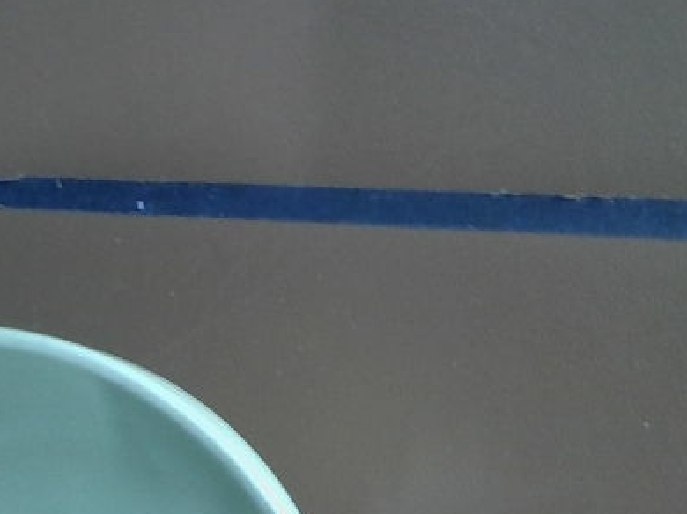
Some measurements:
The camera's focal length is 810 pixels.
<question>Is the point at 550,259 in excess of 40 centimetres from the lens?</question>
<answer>no</answer>
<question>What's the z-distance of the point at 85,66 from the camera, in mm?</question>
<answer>237 millimetres</answer>
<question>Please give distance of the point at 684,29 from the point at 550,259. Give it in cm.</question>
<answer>6.6 centimetres</answer>
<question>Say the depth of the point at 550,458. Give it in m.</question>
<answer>0.213 metres</answer>
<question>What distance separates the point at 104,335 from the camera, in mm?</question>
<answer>233 millimetres</answer>
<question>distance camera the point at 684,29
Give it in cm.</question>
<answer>21.1 centimetres</answer>
